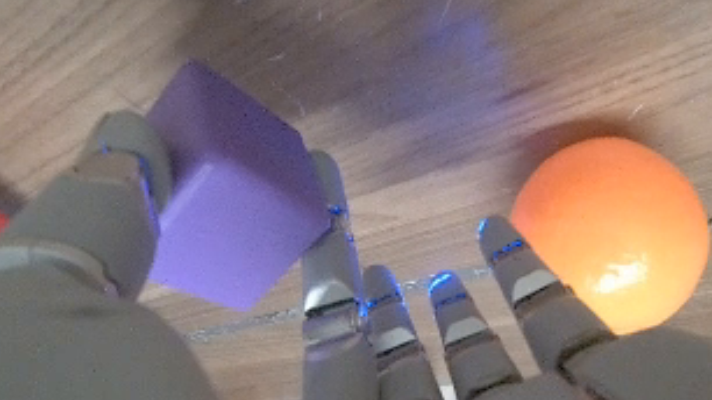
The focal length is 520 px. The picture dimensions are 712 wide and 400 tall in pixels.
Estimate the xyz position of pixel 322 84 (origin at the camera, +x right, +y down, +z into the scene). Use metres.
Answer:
(-0.011, -0.037, 0.201)

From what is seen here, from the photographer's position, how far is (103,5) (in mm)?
181

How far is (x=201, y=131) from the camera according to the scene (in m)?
0.132

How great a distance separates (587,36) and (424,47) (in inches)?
2.07

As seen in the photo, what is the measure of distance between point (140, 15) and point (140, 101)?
1.62 inches

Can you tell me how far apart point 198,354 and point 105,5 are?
15.68 inches

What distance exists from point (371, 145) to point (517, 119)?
0.199 feet

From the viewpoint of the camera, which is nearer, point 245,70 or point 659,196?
point 659,196

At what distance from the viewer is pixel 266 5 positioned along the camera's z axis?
175 mm

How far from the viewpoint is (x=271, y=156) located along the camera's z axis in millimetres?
145

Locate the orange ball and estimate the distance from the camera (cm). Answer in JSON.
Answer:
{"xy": [613, 236], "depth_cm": 16.7}

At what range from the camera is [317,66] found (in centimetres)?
19.3

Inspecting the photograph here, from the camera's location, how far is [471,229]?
0.911 ft

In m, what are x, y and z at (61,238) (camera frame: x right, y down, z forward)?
(-0.043, 0.006, 0.081)

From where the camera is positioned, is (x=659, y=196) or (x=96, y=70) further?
(x=96, y=70)

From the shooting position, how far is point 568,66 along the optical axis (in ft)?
0.600

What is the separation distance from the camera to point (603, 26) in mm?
169

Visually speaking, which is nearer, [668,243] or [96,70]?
[668,243]
